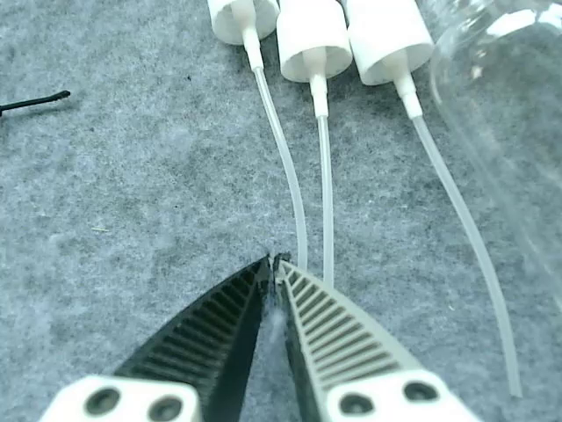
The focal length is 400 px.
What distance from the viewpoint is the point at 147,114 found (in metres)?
0.149

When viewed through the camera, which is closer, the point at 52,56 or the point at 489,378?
the point at 489,378

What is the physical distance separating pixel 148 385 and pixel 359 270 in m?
0.078

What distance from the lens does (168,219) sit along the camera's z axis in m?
0.145

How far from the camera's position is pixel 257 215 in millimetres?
139

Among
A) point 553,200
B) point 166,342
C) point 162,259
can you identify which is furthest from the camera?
point 162,259

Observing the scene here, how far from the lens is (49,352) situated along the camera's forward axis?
0.151 m

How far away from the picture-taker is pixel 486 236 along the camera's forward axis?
0.412ft

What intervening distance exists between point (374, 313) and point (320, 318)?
0.040 m

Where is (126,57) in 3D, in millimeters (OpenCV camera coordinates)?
(-59, -58, 152)

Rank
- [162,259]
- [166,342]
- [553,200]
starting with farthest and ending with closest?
[162,259]
[553,200]
[166,342]

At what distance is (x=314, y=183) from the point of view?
0.448ft

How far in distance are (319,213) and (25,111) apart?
0.410ft

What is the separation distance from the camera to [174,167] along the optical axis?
0.146m

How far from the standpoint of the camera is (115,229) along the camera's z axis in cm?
14.9

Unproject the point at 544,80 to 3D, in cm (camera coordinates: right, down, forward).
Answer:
(8.3, -4.1, 12.5)

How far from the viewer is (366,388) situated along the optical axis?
0.074 m

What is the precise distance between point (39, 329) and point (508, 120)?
0.182 meters

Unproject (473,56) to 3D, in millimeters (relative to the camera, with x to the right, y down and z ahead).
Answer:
(63, -50, 129)

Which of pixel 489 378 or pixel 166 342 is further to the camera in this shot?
pixel 489 378

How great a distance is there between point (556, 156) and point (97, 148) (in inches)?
6.23

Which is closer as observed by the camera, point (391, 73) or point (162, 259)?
point (391, 73)

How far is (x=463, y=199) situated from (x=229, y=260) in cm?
8.0
